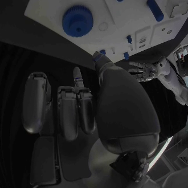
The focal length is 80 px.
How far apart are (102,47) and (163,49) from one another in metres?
0.425

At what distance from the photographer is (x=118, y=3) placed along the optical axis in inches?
3.29

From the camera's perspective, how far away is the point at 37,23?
0.321 ft

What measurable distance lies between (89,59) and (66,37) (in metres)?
0.145

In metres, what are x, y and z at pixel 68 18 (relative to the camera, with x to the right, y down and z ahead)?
(-0.045, -0.101, 0.098)

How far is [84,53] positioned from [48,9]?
17.2cm

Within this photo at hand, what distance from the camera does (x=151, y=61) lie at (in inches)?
20.71

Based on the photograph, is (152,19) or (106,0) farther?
(152,19)

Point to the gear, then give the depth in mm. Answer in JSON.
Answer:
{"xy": [77, 20], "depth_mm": 101}

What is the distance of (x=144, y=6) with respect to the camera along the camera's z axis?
0.084 m

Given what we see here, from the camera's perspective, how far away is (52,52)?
0.195 m

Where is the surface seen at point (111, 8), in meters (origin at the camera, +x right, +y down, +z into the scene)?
(0.030, -0.115, 0.093)

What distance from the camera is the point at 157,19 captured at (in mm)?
73

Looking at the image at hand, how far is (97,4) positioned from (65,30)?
7.1cm

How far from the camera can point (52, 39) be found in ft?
0.489

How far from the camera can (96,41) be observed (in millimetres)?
195

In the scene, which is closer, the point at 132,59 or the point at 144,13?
the point at 144,13

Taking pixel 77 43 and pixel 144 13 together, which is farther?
pixel 77 43
